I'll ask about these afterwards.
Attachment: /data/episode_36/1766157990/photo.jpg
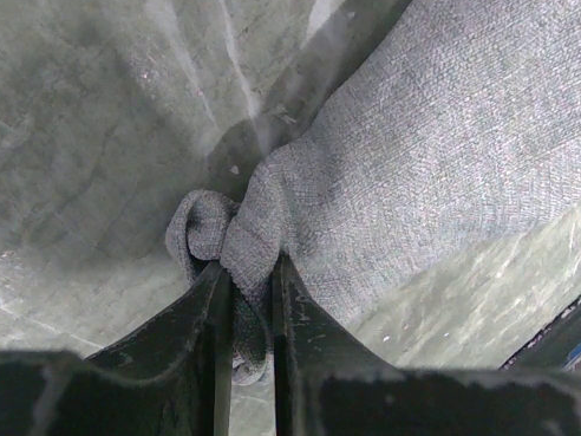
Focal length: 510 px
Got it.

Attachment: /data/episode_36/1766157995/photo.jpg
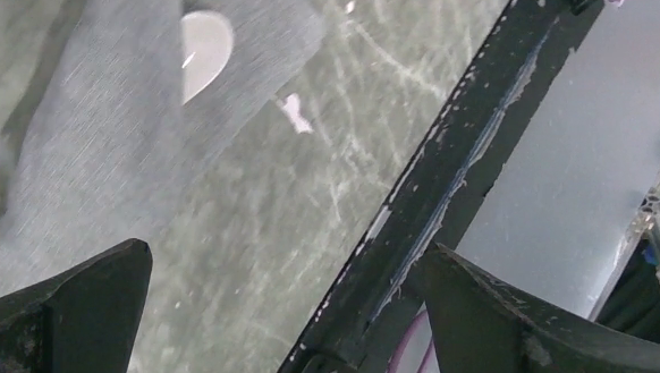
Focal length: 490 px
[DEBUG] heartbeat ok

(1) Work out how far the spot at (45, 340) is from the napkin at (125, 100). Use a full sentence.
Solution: Between the spot at (45, 340) and the napkin at (125, 100), the distance is 0.171 m.
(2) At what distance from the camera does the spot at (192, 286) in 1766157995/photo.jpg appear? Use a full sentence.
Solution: The distance from the camera to the spot at (192, 286) in 1766157995/photo.jpg is 0.323 m.
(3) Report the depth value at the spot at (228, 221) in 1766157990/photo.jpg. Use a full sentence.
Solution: The spot at (228, 221) in 1766157990/photo.jpg is at a depth of 0.140 m.
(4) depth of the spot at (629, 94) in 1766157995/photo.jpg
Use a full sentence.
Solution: The distance between the camera and the spot at (629, 94) in 1766157995/photo.jpg comes out to 0.649 m.
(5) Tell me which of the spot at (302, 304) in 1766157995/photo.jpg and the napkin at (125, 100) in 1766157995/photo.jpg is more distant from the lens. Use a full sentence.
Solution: Of the spot at (302, 304) in 1766157995/photo.jpg and the napkin at (125, 100) in 1766157995/photo.jpg, the camera is farther from the spot at (302, 304) in 1766157995/photo.jpg.
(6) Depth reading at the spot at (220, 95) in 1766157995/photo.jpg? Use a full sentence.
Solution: From the lens, the spot at (220, 95) in 1766157995/photo.jpg is about 0.279 m away.
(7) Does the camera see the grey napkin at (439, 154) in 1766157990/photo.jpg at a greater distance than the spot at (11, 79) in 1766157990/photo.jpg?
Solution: Yes
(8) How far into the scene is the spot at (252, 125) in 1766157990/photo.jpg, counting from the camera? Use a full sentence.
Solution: The distance from the camera to the spot at (252, 125) in 1766157990/photo.jpg is 0.138 m.
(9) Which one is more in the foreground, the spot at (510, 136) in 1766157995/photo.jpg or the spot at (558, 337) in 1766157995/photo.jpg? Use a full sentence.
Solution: From the camera's viewpoint, the closer of the spot at (510, 136) in 1766157995/photo.jpg and the spot at (558, 337) in 1766157995/photo.jpg is the spot at (558, 337) in 1766157995/photo.jpg.
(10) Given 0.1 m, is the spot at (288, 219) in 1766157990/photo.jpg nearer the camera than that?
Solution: No
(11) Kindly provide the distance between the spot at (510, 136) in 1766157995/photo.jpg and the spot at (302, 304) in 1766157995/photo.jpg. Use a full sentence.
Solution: Measured in 3D, the distance from the spot at (510, 136) in 1766157995/photo.jpg to the spot at (302, 304) in 1766157995/photo.jpg is 0.269 m.
